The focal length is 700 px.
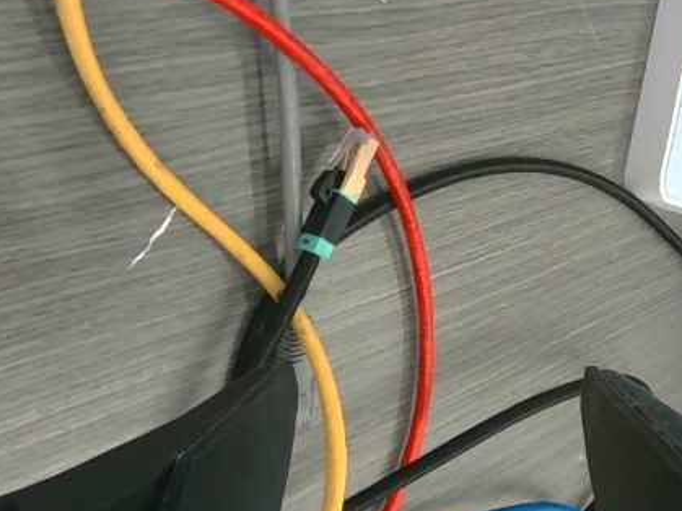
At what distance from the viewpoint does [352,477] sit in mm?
277

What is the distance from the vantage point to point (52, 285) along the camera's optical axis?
8.58 inches

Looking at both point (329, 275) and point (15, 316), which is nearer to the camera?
point (15, 316)

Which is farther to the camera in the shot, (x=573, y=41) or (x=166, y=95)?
(x=573, y=41)

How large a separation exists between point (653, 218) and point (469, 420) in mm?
140

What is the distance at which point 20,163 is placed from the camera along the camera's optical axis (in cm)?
21.0

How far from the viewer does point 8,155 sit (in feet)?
0.69

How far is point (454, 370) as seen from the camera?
29.3 centimetres

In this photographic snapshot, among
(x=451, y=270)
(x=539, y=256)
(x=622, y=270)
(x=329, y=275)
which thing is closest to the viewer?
(x=329, y=275)

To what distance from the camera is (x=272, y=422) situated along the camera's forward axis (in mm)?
132

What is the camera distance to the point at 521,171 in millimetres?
296

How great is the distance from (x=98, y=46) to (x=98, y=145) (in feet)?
0.09

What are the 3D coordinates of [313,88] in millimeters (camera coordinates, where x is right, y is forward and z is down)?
(-8, 247, -57)

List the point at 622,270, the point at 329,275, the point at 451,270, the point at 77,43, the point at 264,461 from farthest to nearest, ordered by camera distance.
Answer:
the point at 622,270
the point at 451,270
the point at 329,275
the point at 77,43
the point at 264,461

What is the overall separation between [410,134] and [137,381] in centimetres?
12.9

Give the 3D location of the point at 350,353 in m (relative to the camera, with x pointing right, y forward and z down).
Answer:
(0.004, 0.268, 0.038)

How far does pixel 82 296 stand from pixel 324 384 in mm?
76

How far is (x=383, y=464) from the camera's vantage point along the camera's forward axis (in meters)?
0.28

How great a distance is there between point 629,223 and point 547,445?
116mm

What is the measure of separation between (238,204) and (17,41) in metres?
0.07

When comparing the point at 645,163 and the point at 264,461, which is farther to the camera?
the point at 645,163

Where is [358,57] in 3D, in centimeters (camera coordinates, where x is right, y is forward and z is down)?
(0.7, 25.3, -6.9)

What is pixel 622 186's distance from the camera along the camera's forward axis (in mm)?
328
